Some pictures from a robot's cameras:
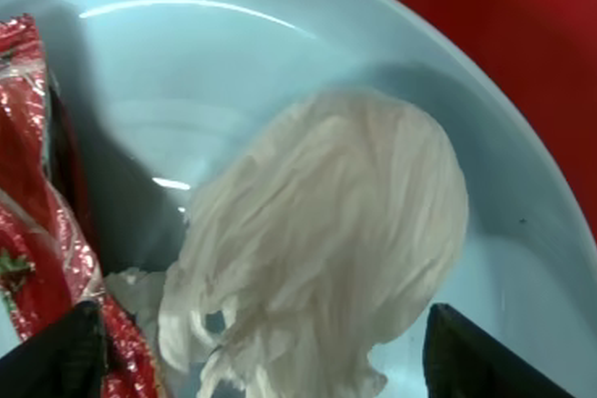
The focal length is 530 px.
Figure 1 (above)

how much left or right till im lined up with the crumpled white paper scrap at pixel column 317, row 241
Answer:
0.01 m to the right.
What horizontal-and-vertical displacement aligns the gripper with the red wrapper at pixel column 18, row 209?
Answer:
0.06 m to the left, then 0.01 m up.
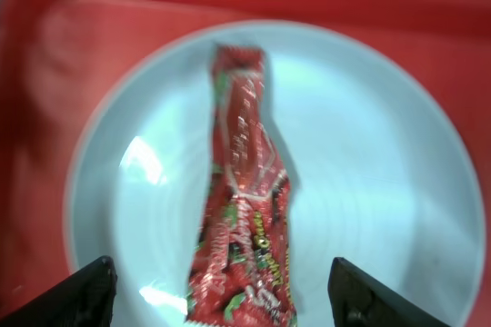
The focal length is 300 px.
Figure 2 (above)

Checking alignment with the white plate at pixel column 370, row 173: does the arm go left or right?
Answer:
Right.
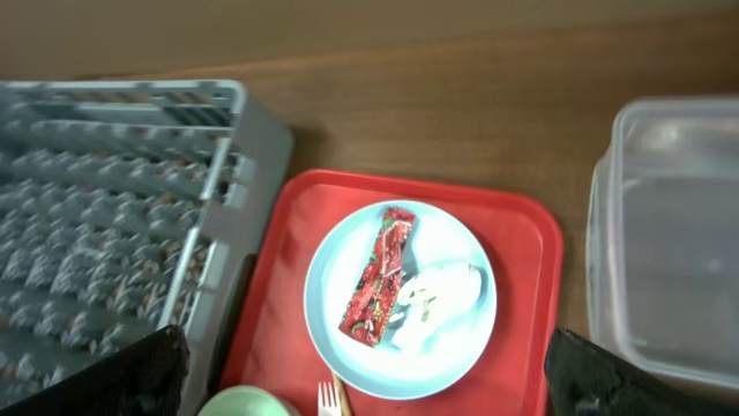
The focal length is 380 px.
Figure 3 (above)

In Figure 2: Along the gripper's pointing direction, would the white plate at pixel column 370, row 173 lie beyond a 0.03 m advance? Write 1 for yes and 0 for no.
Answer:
1
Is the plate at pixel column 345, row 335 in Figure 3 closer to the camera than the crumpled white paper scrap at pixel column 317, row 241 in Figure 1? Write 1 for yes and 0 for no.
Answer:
0
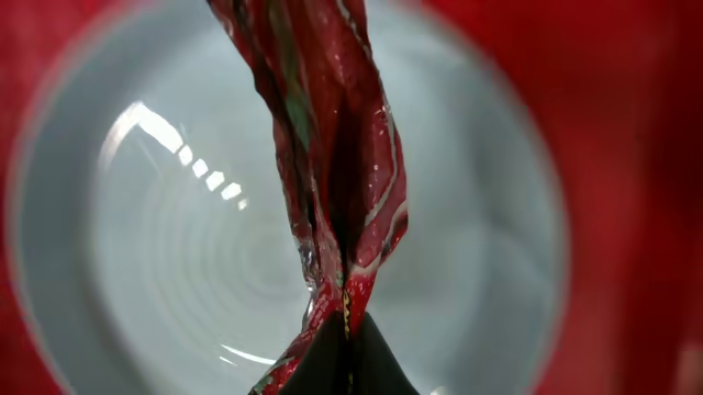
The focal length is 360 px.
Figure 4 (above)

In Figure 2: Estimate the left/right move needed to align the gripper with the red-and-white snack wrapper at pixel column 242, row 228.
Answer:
0.01 m to the right.
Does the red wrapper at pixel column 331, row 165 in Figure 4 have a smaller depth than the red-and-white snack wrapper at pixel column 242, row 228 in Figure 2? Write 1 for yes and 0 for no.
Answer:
1
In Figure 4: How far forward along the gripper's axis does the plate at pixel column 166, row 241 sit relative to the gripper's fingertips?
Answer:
Around 0.04 m.
